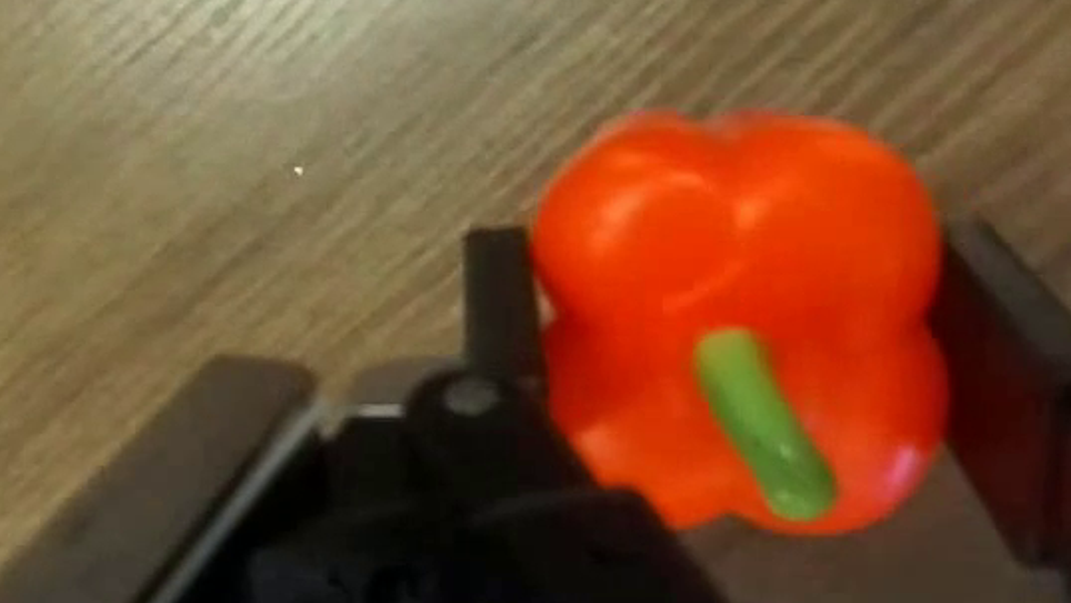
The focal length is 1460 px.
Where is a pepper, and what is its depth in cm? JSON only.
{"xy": [737, 245], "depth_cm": 15.5}
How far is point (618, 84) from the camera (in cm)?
22.3
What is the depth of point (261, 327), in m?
0.239
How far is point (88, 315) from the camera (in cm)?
24.5
